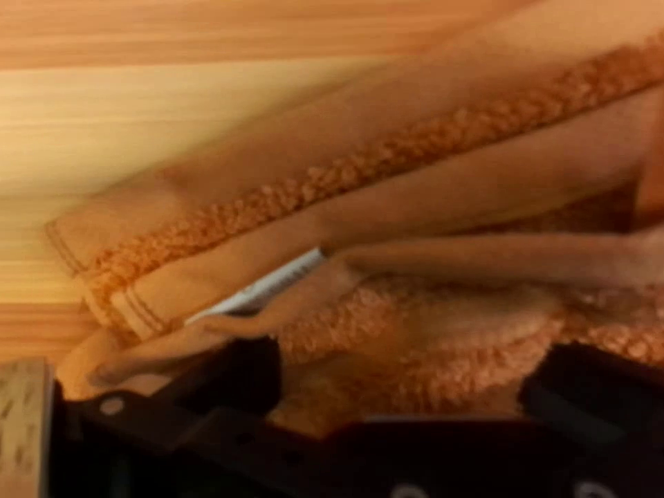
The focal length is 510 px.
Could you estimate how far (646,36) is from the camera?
4.15 inches

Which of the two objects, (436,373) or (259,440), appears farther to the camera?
(436,373)

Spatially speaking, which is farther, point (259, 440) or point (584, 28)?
point (584, 28)

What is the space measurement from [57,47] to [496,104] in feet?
0.315

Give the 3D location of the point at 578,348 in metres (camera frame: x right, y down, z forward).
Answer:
(0.055, 0.022, 0.118)

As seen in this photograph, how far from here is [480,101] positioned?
0.365 ft

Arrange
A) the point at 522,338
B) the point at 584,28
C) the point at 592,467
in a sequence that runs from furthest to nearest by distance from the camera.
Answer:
the point at 522,338, the point at 584,28, the point at 592,467

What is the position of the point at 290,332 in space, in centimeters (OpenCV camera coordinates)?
(-1.1, 2.1, 13.0)

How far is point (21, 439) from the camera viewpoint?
84 millimetres

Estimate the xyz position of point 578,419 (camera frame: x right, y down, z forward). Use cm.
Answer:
(5.4, 3.8, 11.6)

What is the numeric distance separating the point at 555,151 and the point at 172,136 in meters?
0.085

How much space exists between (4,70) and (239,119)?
2.13 inches

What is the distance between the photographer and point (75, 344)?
0.468 ft

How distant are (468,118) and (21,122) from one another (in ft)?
0.336

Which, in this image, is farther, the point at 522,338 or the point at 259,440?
the point at 522,338

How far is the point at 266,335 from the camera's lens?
0.420ft

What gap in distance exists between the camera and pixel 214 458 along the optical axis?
7.8 cm

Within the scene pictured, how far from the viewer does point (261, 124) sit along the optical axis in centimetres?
11.4

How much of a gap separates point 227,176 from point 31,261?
0.197ft

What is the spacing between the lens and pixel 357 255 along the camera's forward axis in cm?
12.2

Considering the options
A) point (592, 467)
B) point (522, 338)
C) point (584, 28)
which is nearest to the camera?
point (592, 467)

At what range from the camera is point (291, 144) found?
11.5cm

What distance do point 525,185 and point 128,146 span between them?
0.299 feet
